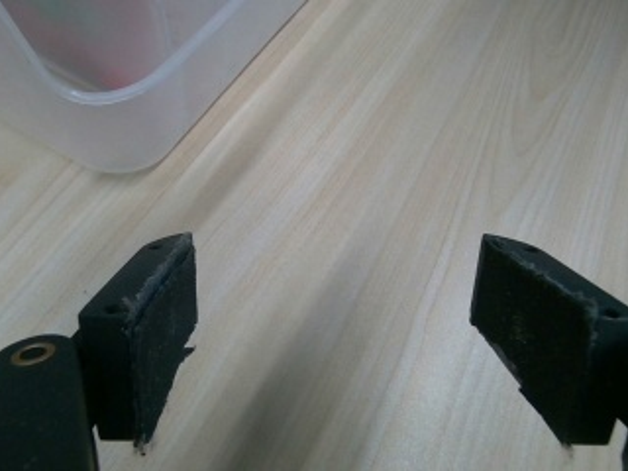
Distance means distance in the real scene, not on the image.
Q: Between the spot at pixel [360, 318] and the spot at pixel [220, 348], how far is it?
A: 5.0 cm
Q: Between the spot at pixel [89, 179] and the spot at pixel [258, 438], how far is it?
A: 11.2 cm
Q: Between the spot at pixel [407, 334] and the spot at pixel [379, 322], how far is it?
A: 1.1 cm
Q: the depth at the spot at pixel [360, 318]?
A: 15.5 cm
